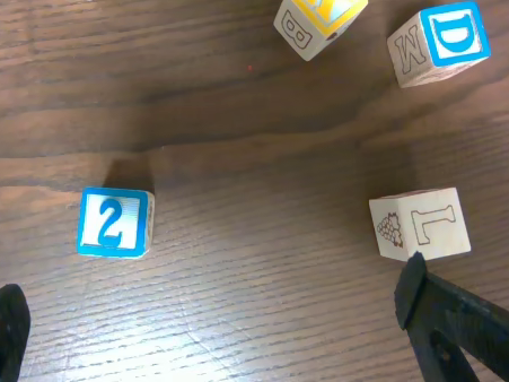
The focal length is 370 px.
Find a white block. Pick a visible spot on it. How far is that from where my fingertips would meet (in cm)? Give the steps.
Where the fingertips would meet: pixel (204, 312), depth: about 9.5 cm
White block: pixel (418, 218), depth: about 16.9 cm
Ahead = object depth - fingertip depth = 16.9 - 9.5 = 7.4 cm
Right of the fingertips: about 9.9 cm
Down from the fingertips: about -1.6 cm
Straight-line distance = sqrt(ahead^2 + right^2 + down^2) = sqrt(7.4^2 + 9.9^2 + (-1.6)^2) = 12.5 cm
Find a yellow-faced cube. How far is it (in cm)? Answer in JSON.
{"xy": [325, 1], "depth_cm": 17.8}
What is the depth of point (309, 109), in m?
0.20
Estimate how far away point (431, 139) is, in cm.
20.5
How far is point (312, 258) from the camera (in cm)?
19.5
